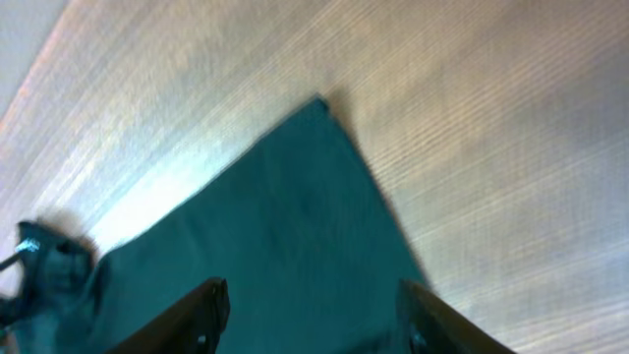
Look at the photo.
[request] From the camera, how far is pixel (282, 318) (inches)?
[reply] 10.4 inches or so.
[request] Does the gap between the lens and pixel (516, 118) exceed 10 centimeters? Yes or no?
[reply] Yes.
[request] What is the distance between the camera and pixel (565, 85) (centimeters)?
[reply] 17.6 centimeters, roughly.
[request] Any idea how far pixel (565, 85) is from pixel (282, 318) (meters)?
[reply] I'd say 0.253 meters.
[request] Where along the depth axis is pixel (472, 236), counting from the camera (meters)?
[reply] I'd estimate 0.201 meters.
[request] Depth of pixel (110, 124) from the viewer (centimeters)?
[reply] Somewhere near 34.5 centimeters.
